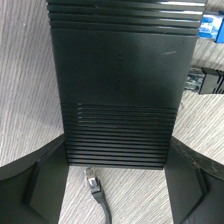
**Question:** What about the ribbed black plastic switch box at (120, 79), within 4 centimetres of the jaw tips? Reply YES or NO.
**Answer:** NO

